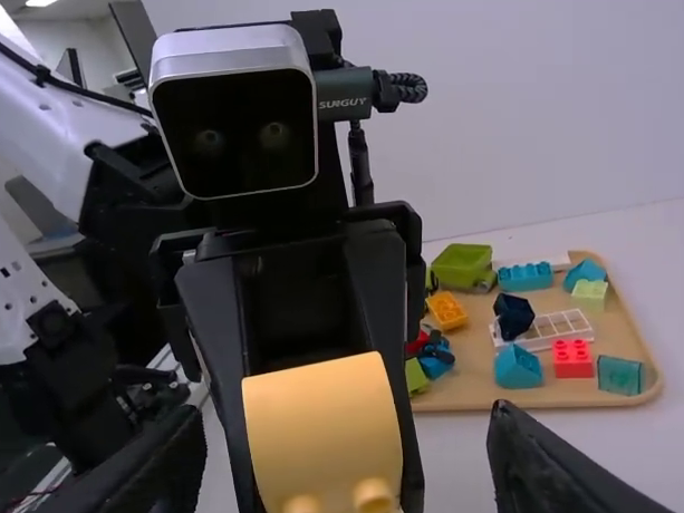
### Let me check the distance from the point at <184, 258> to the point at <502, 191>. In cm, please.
64.0 cm

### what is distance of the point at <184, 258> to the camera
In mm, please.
159 mm

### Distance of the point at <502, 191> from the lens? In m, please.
0.706 m

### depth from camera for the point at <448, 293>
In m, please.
0.557 m

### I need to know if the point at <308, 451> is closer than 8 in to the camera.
Yes

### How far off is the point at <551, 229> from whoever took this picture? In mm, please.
678 mm

